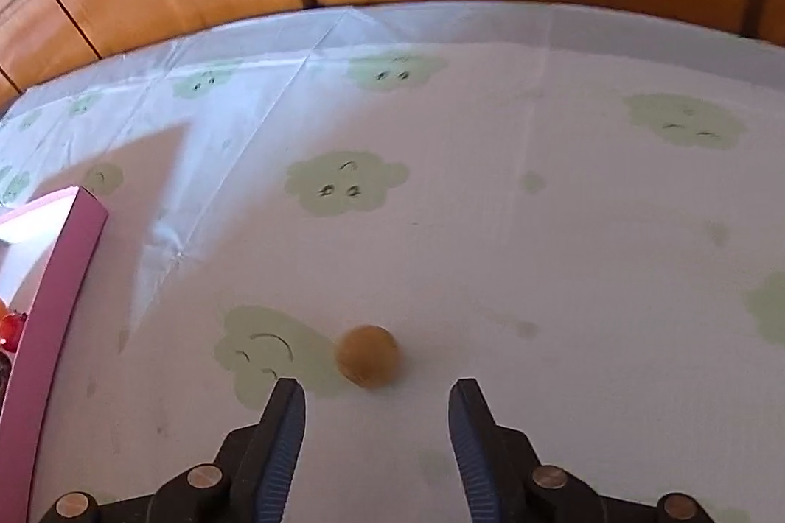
the small tan round fruit seen at (367, 352) width (real)	2.4 centimeters
viewer distance to the pink tray seen at (31, 255)	28.1 centimeters
